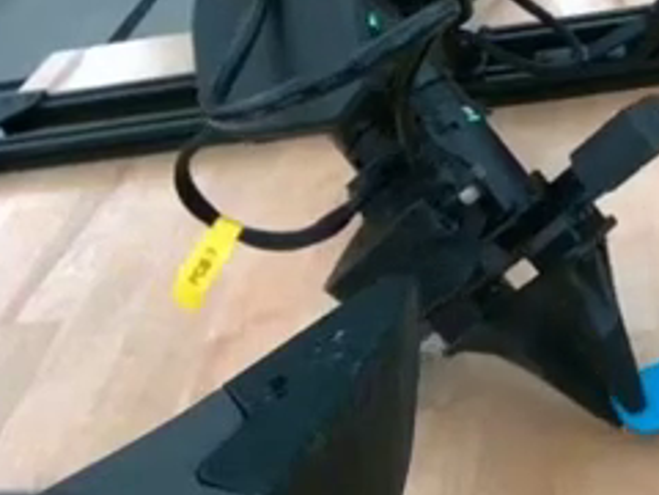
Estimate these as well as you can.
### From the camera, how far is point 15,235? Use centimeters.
64.2 centimeters.

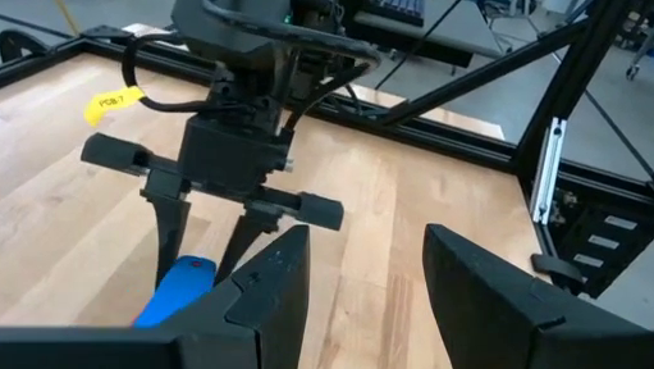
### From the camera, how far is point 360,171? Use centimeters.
56.6 centimeters.

